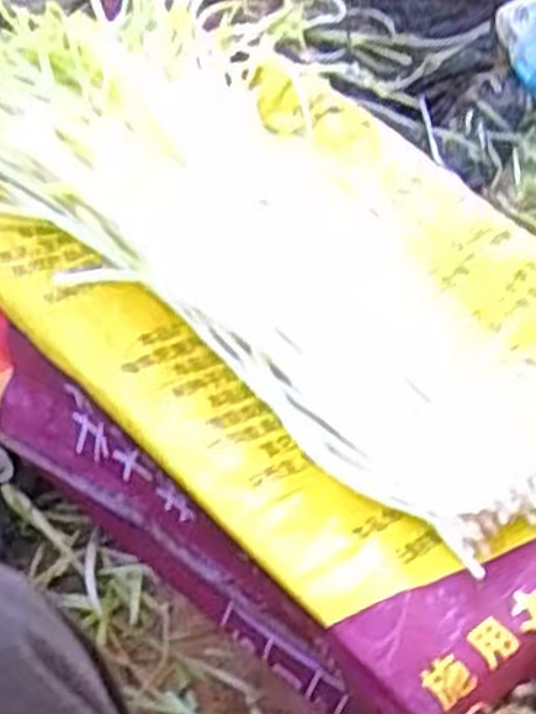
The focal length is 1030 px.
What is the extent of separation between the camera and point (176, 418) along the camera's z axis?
0.65 m

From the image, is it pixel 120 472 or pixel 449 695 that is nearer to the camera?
pixel 449 695

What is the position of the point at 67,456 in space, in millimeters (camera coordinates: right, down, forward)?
(-144, 75, 760)

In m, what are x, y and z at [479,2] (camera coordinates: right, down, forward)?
(0.262, -0.425, 1.317)

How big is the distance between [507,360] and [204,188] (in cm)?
24.8

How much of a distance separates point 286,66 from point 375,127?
0.09 meters

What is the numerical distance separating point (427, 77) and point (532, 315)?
56.3cm

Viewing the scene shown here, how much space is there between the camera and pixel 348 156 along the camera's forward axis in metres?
0.83

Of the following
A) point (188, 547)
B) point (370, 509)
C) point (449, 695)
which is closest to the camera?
point (449, 695)

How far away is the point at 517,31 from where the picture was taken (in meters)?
1.17

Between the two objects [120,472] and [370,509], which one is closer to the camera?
[370,509]

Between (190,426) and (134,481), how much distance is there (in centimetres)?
10.1

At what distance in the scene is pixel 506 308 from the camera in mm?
730

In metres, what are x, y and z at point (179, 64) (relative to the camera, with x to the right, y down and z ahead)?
(-0.063, -0.215, 0.831)

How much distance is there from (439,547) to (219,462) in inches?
5.62

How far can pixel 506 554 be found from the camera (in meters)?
0.59

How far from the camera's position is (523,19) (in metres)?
1.16

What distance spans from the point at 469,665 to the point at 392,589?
0.06m

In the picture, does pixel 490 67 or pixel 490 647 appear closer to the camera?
pixel 490 647

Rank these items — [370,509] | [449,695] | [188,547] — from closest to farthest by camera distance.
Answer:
[449,695] < [370,509] < [188,547]

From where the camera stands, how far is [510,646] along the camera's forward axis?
541 millimetres

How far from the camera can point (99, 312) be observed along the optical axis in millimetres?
702

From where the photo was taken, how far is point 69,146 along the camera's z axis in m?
0.77
